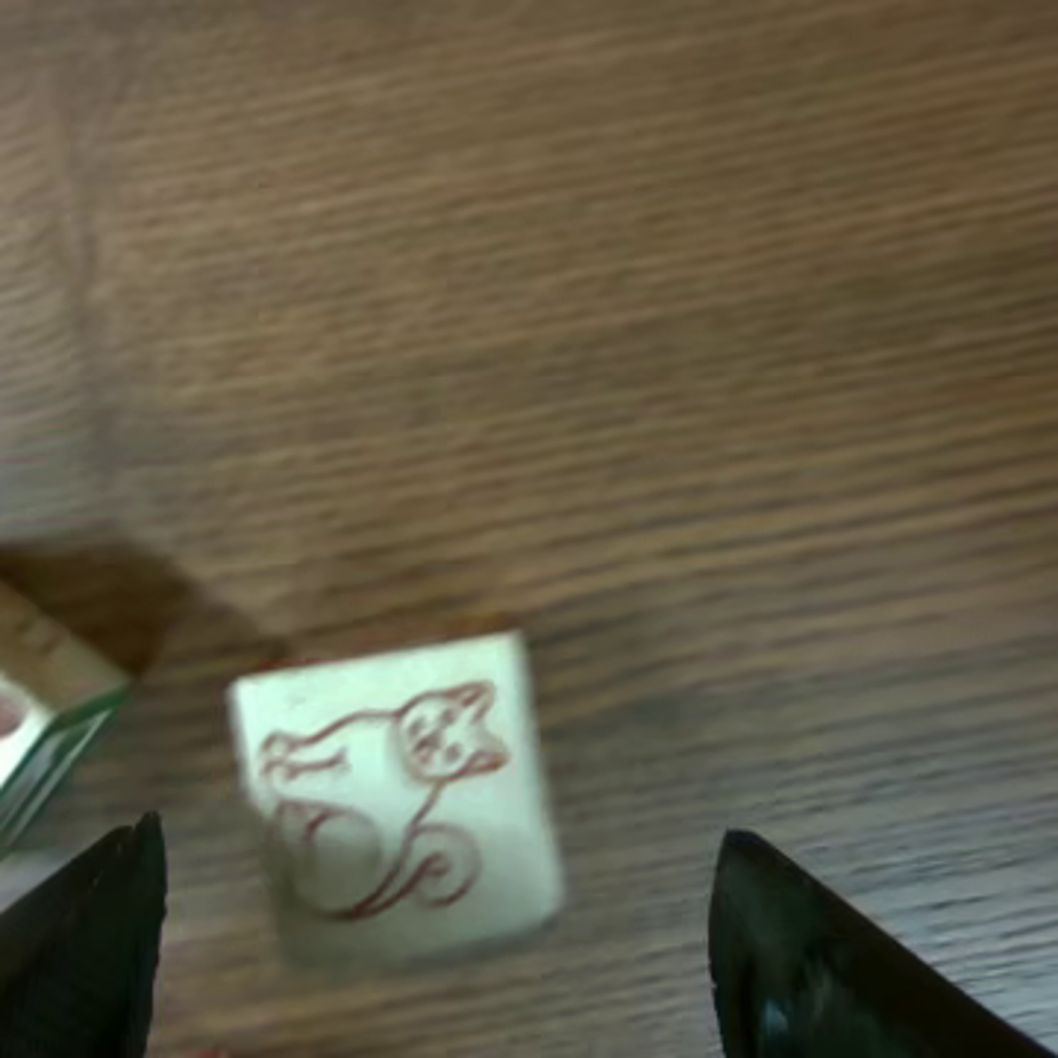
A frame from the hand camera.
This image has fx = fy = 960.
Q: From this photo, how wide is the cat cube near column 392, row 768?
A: around 2.9 centimetres
